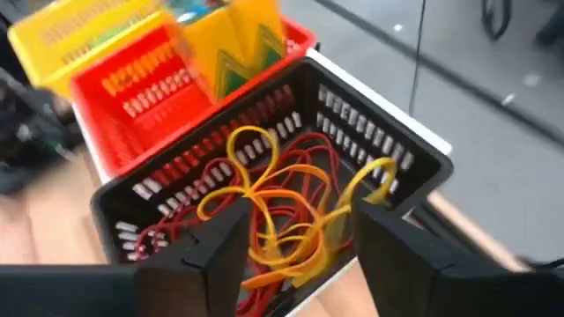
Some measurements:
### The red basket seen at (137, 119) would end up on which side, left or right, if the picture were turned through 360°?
Left.

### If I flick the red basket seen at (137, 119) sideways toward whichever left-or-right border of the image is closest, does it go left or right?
Left.

